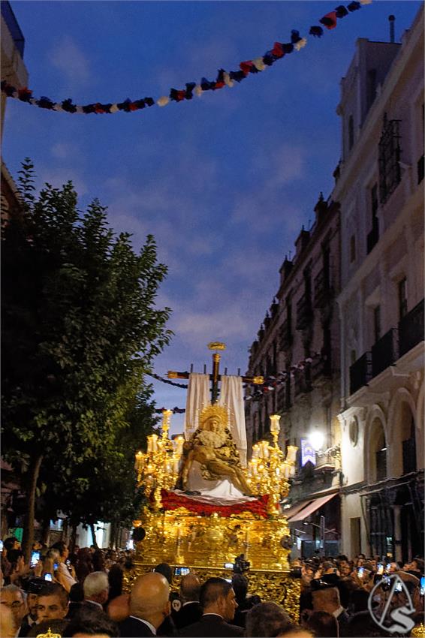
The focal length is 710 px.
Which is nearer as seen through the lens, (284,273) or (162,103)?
(162,103)

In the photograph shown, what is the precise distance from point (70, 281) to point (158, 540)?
4.89 m

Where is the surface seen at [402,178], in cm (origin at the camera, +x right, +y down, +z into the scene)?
(489, -363, 1825)

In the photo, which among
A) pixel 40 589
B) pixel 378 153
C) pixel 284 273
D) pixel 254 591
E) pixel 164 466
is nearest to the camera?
pixel 40 589

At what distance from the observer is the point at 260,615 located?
4.09 metres

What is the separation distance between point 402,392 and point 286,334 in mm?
20728

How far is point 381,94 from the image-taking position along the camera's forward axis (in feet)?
67.2

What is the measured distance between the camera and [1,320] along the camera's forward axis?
11836 millimetres

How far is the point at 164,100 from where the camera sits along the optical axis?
964 centimetres

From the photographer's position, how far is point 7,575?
36.5ft

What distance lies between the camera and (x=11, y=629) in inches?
168

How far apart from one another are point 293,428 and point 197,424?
20825 mm

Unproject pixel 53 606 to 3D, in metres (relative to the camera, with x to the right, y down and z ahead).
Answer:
(-1.20, 2.18, 5.37)

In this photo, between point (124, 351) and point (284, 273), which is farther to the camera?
point (284, 273)

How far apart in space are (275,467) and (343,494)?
11.1 meters

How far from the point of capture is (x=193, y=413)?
15.3 m

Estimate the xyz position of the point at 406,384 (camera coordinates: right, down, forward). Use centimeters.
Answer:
(489, 166, 1783)

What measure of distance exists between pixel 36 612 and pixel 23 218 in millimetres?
9405

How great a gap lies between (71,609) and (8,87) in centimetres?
731

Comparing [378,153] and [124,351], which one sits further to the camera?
[378,153]

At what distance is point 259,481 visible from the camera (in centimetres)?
1366

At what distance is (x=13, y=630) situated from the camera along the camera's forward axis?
14.1 feet

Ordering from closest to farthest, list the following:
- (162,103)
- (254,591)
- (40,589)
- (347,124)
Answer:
(40,589) < (162,103) < (254,591) < (347,124)
